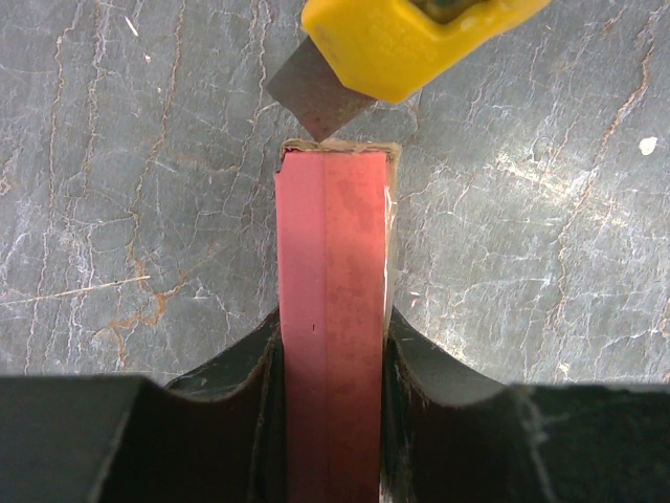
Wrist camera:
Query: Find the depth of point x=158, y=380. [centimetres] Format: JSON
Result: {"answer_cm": 19.1}
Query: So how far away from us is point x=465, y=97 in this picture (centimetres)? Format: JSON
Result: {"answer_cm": 16.1}
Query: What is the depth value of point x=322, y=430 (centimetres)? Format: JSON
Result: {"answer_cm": 10.0}
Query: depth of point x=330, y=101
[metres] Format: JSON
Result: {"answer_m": 0.074}
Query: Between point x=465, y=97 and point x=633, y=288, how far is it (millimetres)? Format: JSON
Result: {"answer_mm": 108}
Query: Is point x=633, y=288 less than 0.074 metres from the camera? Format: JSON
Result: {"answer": false}
